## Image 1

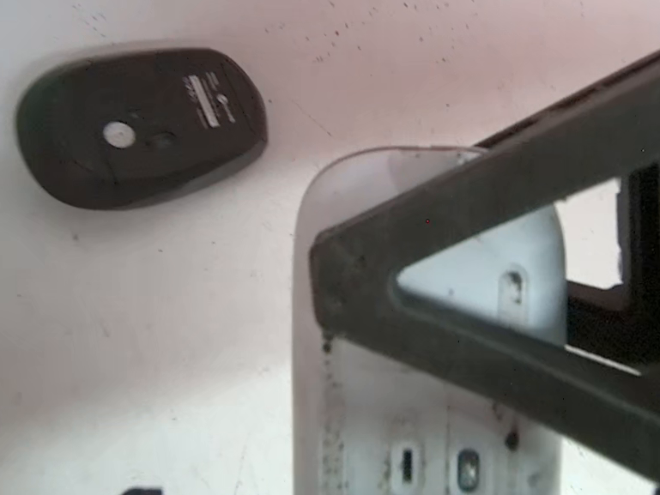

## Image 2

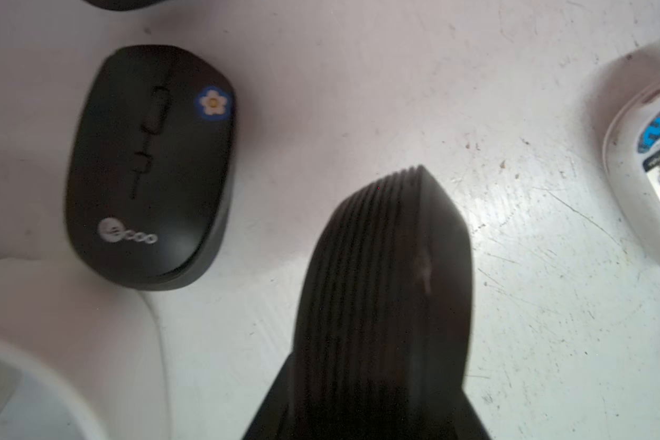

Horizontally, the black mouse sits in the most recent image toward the left.
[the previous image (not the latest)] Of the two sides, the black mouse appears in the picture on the left.
